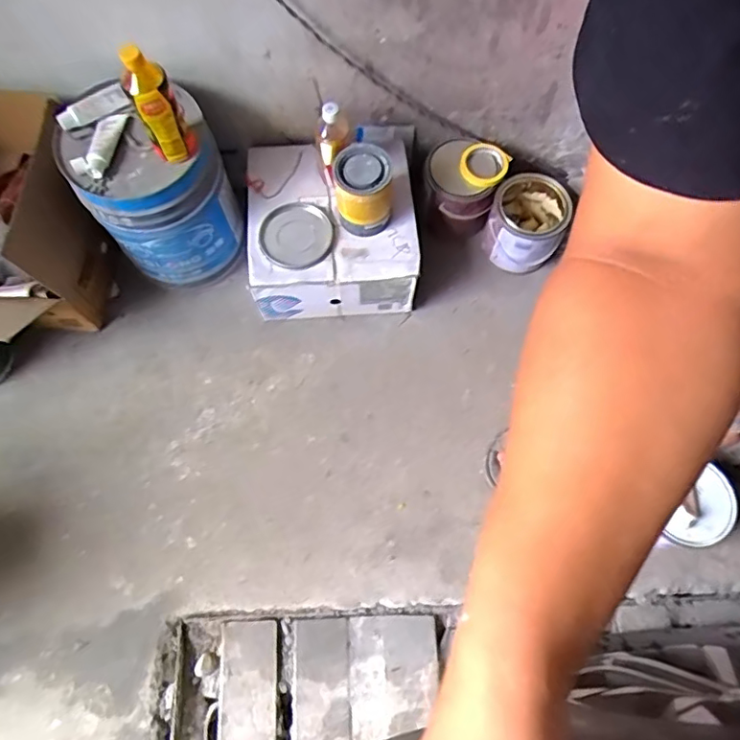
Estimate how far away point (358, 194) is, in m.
1.004
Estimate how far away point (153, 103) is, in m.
0.825
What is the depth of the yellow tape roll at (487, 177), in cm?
116.8
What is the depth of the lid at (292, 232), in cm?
111.4
